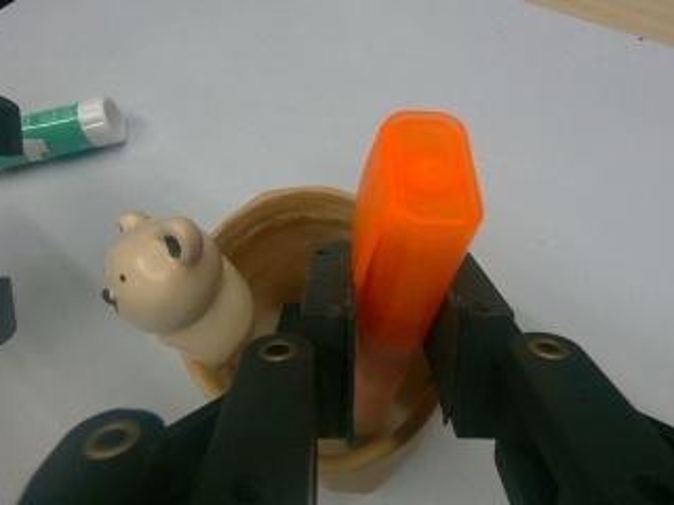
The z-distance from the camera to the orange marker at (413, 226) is 6.8 centimetres.
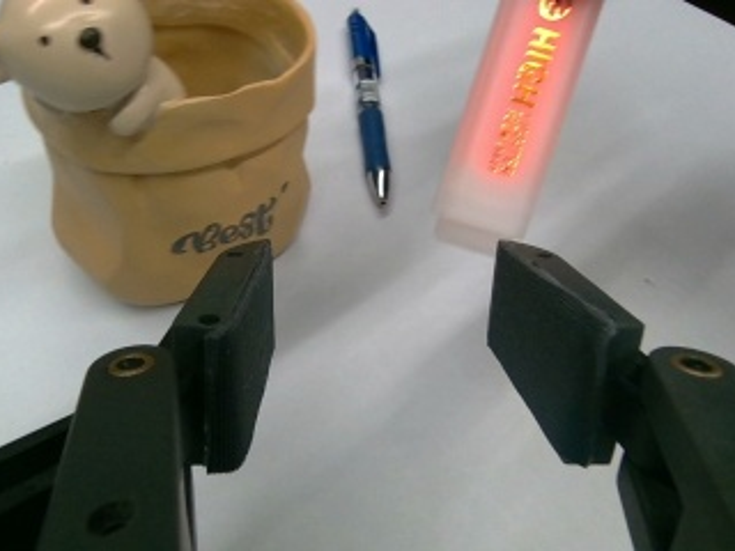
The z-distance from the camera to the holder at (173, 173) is 12.3 centimetres.
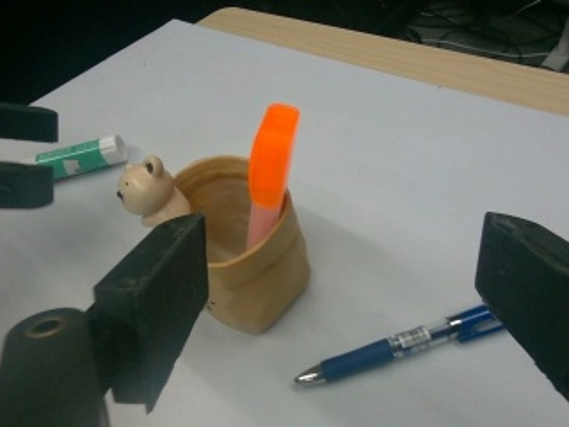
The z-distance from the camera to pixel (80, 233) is 31.4 centimetres.
